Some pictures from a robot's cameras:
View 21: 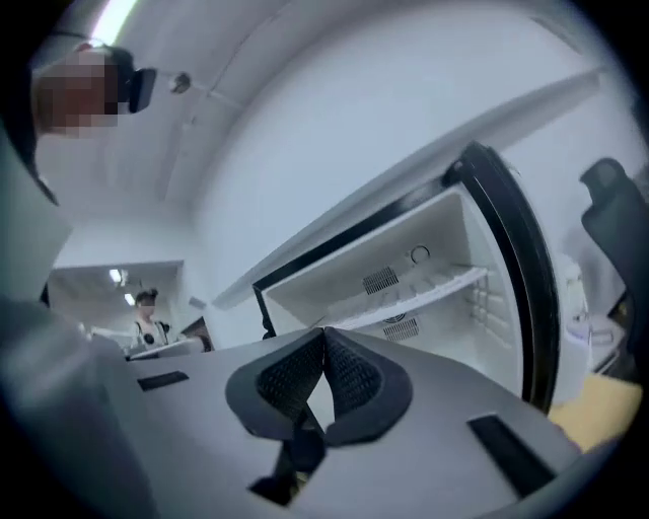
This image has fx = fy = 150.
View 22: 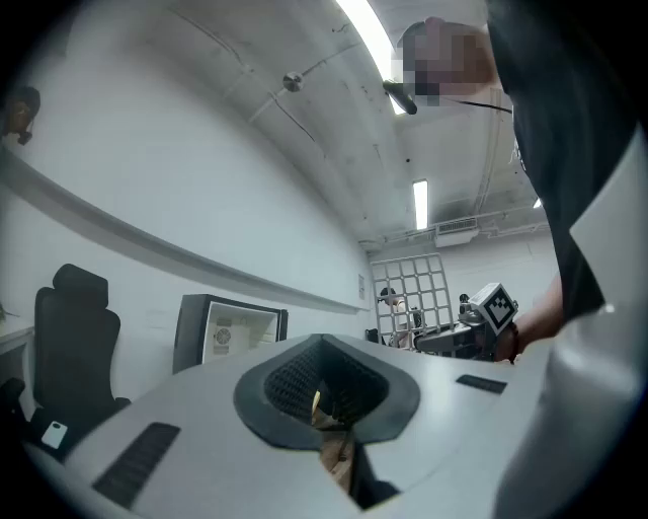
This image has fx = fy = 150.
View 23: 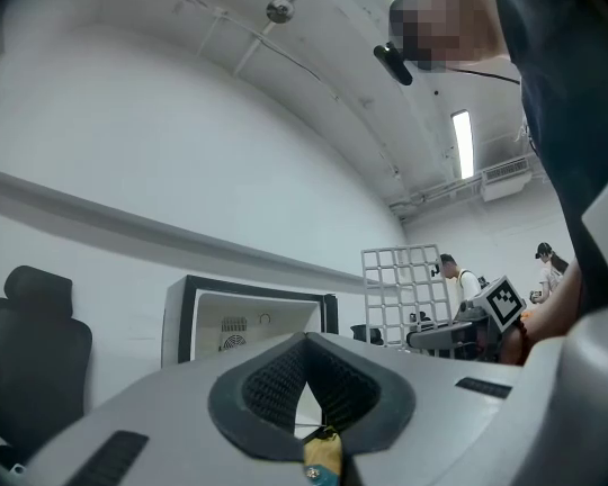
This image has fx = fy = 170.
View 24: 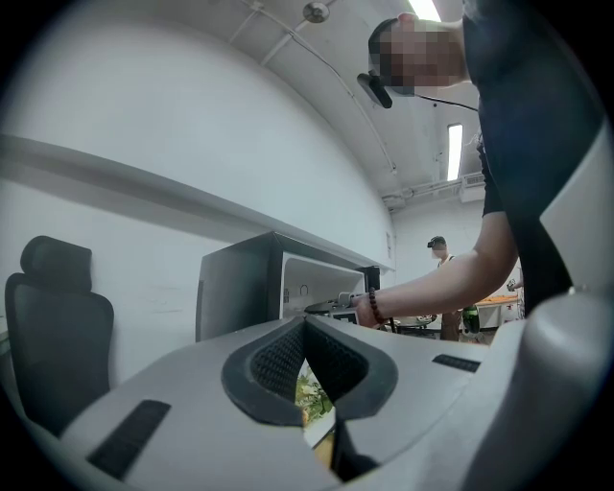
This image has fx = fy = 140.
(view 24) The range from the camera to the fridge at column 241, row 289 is 180 mm.
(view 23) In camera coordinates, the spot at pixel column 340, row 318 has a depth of 1354 mm.
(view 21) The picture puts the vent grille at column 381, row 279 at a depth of 372 mm.
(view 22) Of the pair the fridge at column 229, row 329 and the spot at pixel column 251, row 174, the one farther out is the spot at pixel column 251, row 174.
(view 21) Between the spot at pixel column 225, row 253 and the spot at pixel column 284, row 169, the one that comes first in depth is the spot at pixel column 284, row 169.
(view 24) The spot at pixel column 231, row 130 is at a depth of 594 mm.
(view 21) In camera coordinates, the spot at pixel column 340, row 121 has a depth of 652 mm.
